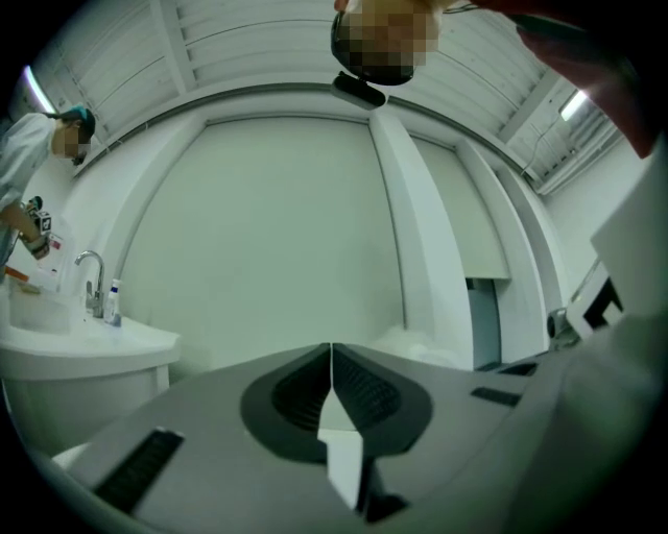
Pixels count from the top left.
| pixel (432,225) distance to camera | 599 mm |
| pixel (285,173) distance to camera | 701 mm |
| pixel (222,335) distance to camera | 456 mm |
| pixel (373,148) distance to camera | 884 mm |
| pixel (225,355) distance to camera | 441 mm |
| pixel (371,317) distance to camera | 563 mm |
